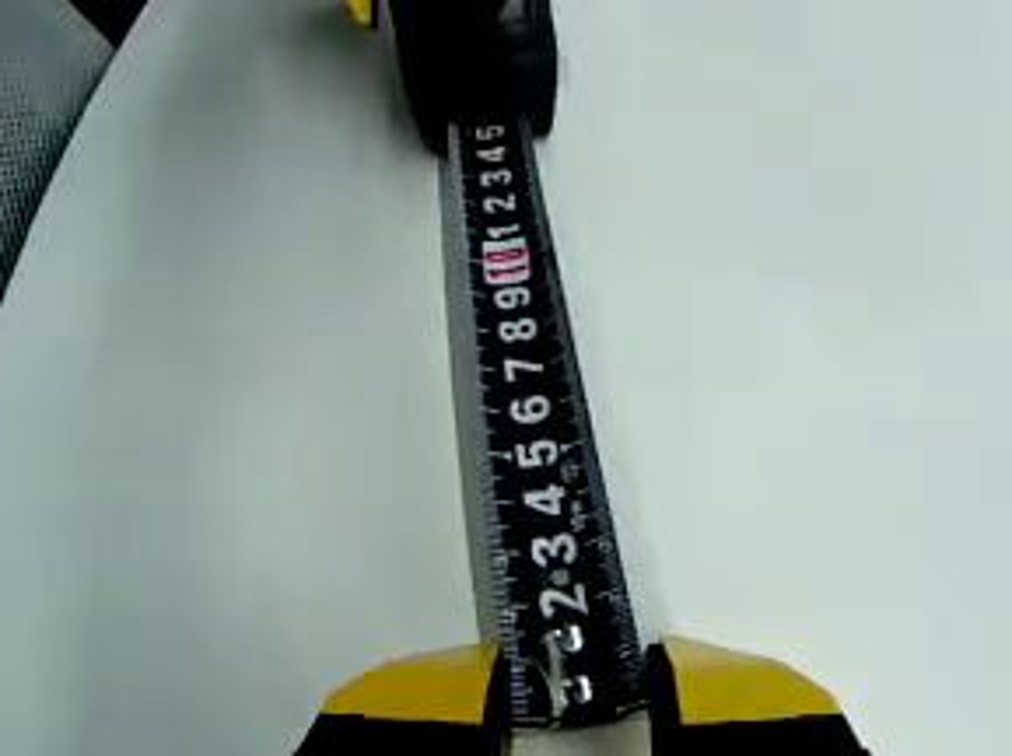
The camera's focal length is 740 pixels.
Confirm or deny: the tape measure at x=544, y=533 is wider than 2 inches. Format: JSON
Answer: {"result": false}
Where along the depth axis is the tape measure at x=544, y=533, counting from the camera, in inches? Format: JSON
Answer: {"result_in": 5.2}
